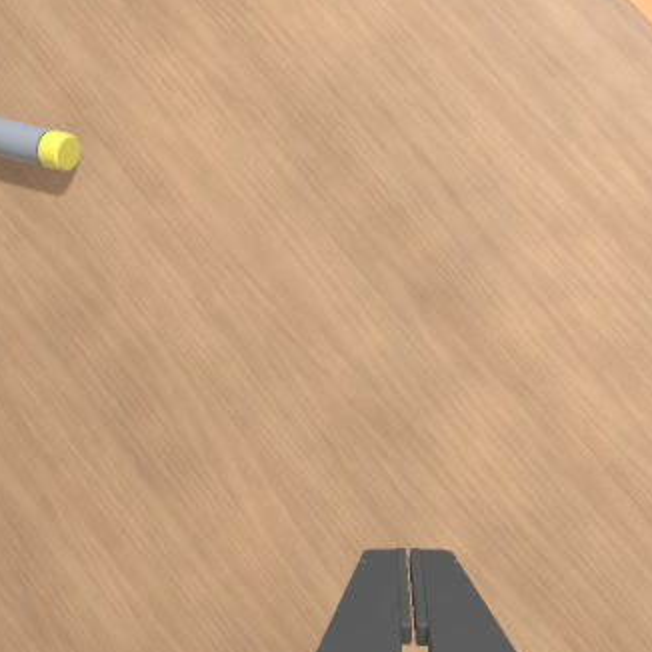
Now determine: point 567,651 or point 19,5, which is farther from the camera? Answer in a sentence. Of point 567,651 and point 19,5, the more remote from the camera is point 19,5.
What is the depth value of point 529,469? Answer in a sentence. Point 529,469 lies at roughly 26.1 cm from the camera.
Give the depth of point 295,509 relative to the camera. Answer in a sentence. The distance between the camera and point 295,509 comes out to 29.2 cm.
What's the distance from my viewpoint to point 635,651? Answer in a sentence. In camera coordinates, point 635,651 has a depth of 25.5 cm.
Camera-to-point 391,499 range? Answer in a sentence. Looking through the camera, point 391,499 is about 27.9 cm away.
